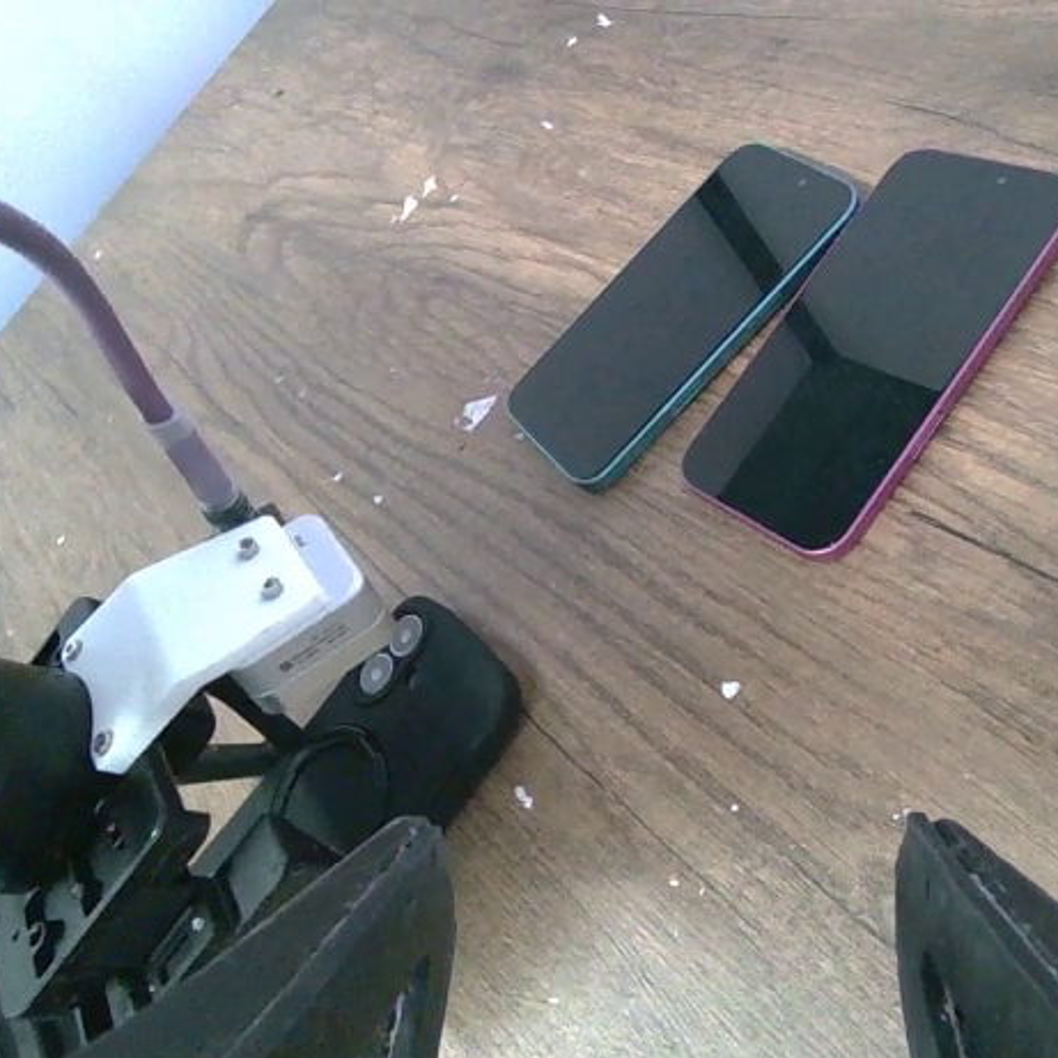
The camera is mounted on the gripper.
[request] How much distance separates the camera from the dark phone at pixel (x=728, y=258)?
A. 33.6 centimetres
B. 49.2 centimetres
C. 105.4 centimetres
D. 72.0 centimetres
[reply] A
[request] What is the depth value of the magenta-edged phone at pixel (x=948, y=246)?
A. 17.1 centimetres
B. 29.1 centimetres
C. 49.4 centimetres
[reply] B
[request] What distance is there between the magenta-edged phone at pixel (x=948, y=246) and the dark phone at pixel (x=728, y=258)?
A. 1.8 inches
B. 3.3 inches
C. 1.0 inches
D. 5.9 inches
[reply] B
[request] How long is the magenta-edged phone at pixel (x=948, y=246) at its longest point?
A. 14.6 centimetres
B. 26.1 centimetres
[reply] A
